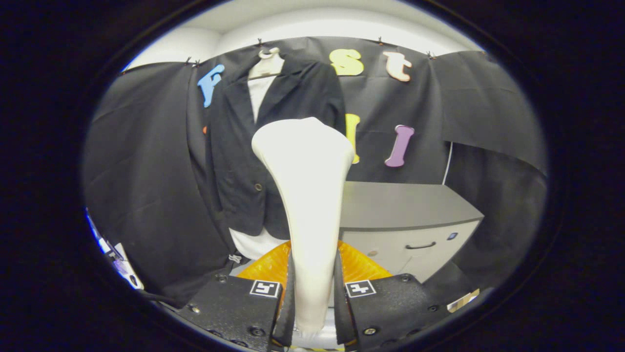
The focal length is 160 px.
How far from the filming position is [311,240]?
4.20 inches

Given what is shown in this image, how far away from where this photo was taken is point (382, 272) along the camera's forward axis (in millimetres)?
76

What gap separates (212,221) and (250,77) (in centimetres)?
122.9

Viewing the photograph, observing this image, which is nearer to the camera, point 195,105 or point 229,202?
point 229,202

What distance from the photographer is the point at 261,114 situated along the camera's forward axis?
0.35 meters

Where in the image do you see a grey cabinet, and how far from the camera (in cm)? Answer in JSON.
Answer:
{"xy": [405, 214], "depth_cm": 38.1}

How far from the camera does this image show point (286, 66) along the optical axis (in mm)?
333

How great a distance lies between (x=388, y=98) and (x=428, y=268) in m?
1.02

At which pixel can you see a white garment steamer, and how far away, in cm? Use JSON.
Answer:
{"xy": [305, 195], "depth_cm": 12.0}

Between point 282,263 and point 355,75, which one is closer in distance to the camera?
point 282,263

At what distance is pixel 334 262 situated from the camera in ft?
0.34

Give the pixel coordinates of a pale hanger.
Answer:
[266,63]

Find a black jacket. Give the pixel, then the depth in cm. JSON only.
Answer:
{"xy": [235, 161], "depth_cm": 40.4}

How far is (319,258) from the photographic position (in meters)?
0.10

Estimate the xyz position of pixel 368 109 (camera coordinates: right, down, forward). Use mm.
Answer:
(294, -443, 781)

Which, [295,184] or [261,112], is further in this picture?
[261,112]

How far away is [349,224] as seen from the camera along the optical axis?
0.36 meters

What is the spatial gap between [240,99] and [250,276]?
474mm

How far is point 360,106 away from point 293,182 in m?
0.85

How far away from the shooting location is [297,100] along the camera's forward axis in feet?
1.18

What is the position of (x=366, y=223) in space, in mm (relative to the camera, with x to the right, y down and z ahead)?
(121, 128, 355)
